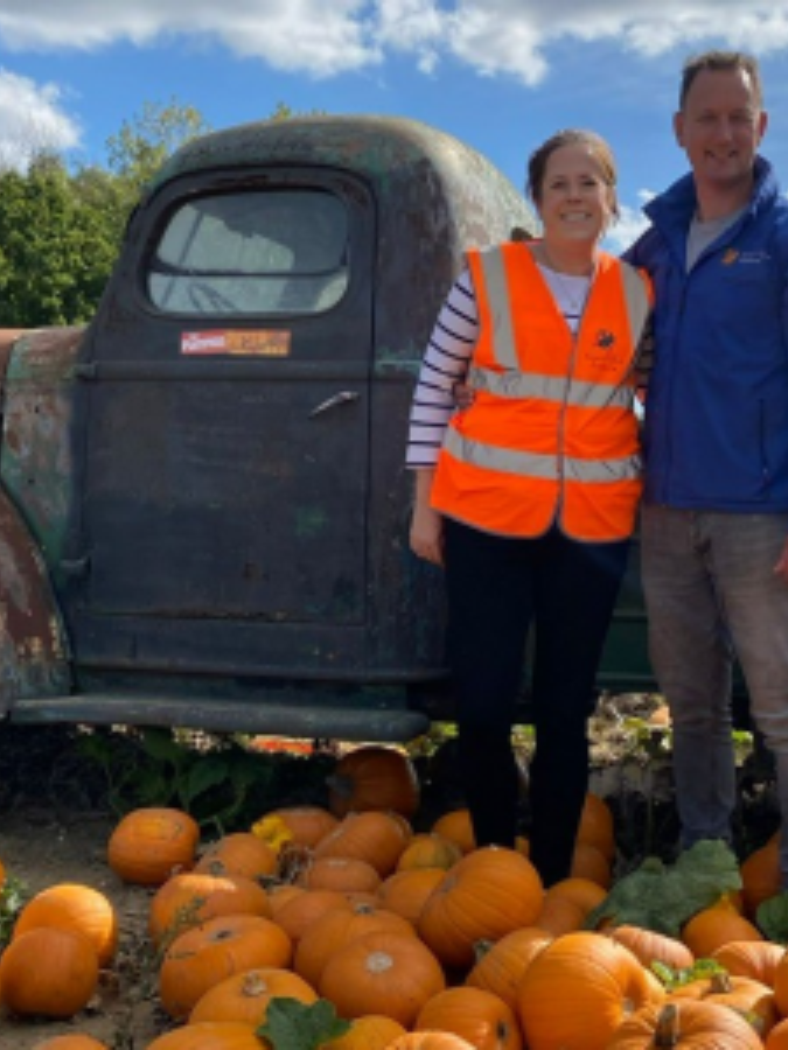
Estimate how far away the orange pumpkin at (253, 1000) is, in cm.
280.3
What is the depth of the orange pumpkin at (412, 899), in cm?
352.5
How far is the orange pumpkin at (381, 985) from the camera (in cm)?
292.4
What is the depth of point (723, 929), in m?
3.230
